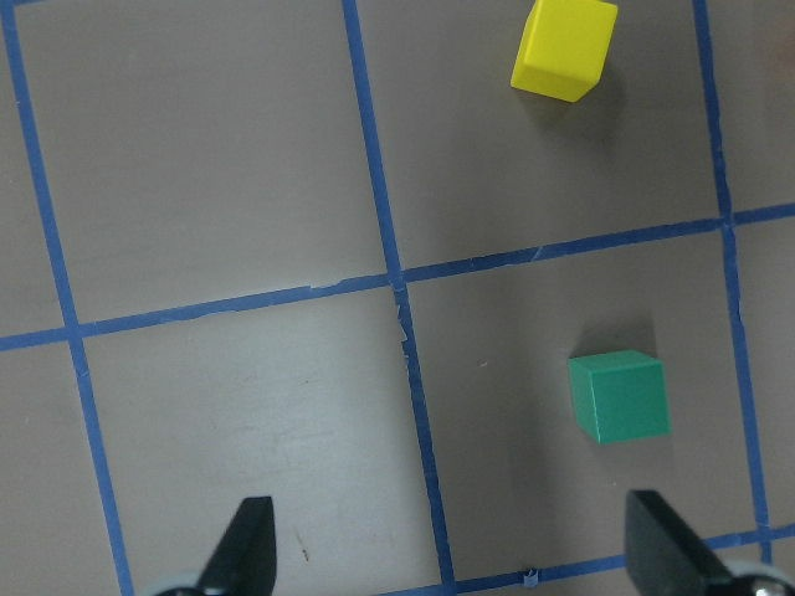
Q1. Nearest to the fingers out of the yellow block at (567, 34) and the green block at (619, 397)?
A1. The green block.

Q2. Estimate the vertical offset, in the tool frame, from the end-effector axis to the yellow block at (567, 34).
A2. 19.8 cm up.

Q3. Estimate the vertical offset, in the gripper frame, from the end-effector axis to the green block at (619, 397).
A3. 2.9 cm down.

